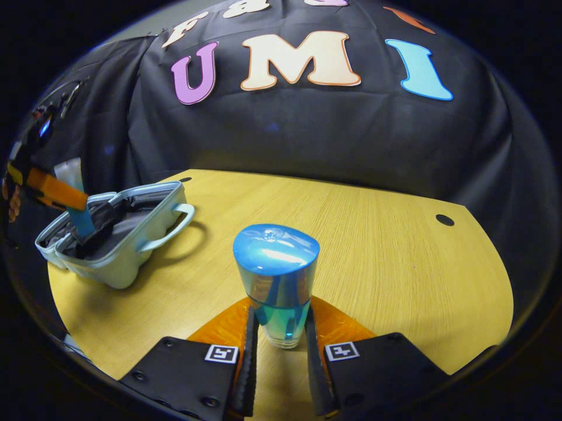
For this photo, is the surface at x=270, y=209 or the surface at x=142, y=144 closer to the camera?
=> The surface at x=270, y=209
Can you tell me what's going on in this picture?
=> A gripper's jaws are around a shiny blue-topped, clear-bottomed item over a wooden table, with a pale blue bin to the left and colorful letters on a dark cloth behind.
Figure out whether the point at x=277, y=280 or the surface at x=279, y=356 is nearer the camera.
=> The point at x=277, y=280
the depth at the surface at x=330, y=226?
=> About 13.7 inches
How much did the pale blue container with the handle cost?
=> Can't tell from the photo.
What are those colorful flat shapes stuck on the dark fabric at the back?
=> They are cut-out letters of the alphabet.
